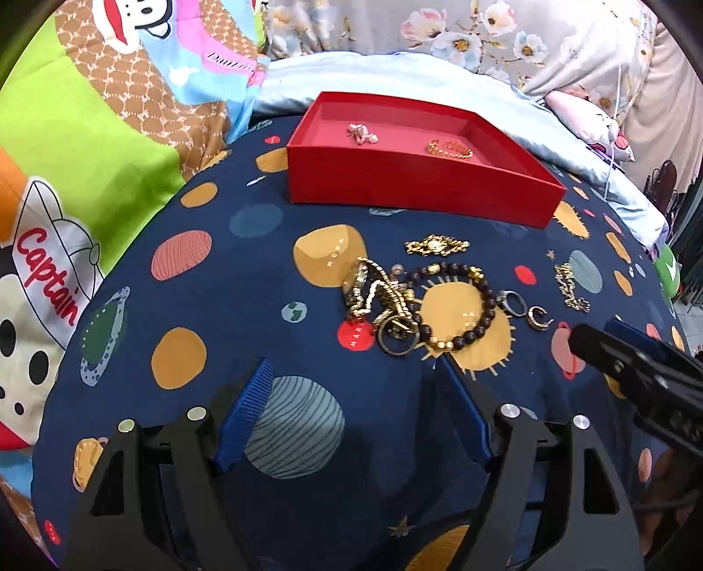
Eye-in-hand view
Prompt: Figure out whether the pale brooch at (361,132) or the clover charm at (571,287) is nearer the camera.
Response: the clover charm

Prompt: Figure out whether the red tray at (394,184) or the surface at (268,496) is nearer the camera.
Response: the surface at (268,496)

Prompt: Figure out whether the gold brooch at (436,246) or the surface at (276,161) is nearer the camera.
Response: the gold brooch at (436,246)

Prompt: Figure out whether the surface at (160,240) or the surface at (308,322) is nearer the camera.
Response: the surface at (308,322)

